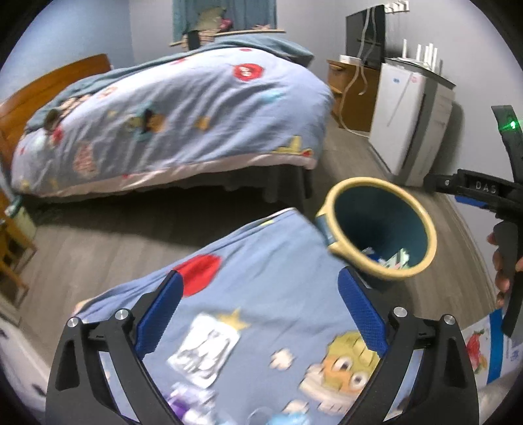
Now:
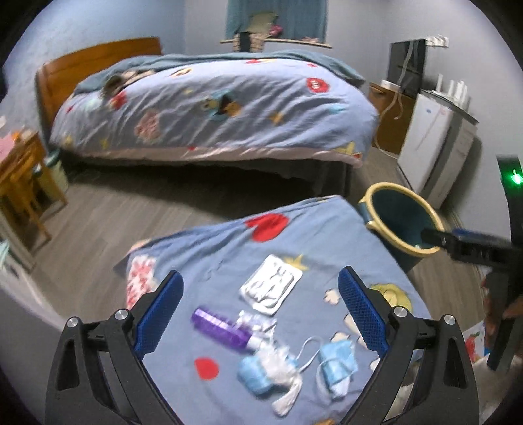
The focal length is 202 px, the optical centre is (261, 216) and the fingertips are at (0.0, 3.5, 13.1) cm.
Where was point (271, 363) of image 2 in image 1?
out of view
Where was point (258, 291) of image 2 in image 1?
[189, 361]
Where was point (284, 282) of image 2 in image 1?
[219, 348]
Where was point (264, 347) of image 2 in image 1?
[202, 422]
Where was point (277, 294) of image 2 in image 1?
[211, 362]
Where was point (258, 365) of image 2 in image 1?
out of view
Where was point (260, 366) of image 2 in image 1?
out of view
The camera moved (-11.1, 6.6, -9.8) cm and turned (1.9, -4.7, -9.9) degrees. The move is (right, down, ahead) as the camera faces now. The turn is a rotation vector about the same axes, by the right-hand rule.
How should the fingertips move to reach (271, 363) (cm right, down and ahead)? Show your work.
Match in image 1: out of view, so can't triangulate
Estimated depth ≈ 19.7 cm
Right of the camera ≈ 1.2 cm
Down from the camera ≈ 18.0 cm
Offset = (right, down, depth) - fingertips = (1.2, 18.0, 19.7) - (0.0, 3.5, 13.1) = (1.2, 14.5, 6.6) cm
Would the fingertips close on that exact spot? no
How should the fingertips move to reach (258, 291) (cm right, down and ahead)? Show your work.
Match in image 1: (189, 361)
Lens distortion: too large to triangulate
Estimated depth ≈ 31.1 cm
Right of the camera ≈ -0.5 cm
Down from the camera ≈ 12.2 cm
Offset = (right, down, depth) - fingertips = (-0.5, 12.2, 31.1) - (0.0, 3.5, 13.1) = (-0.5, 8.7, 18.0) cm
Would the fingertips close on that exact spot? no
